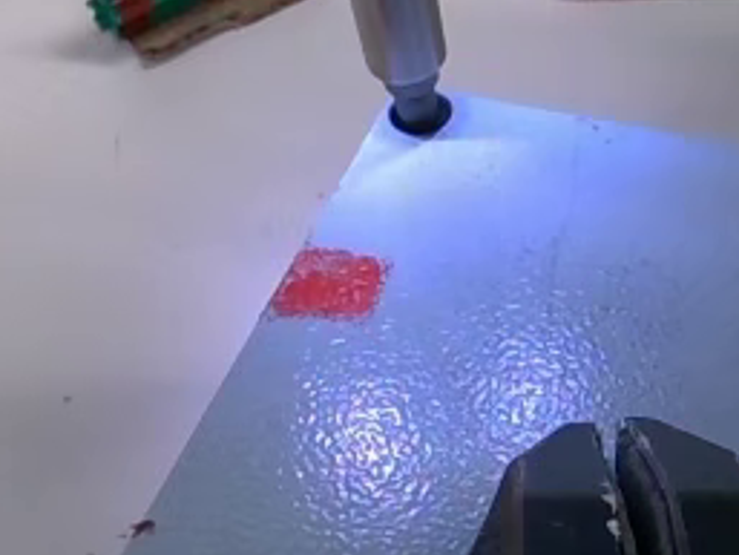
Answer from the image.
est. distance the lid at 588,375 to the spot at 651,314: 1.0 centimetres.
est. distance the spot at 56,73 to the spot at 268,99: 4.7 centimetres.
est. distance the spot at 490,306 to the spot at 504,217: 1.2 centimetres.
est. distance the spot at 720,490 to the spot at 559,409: 2.7 centimetres.
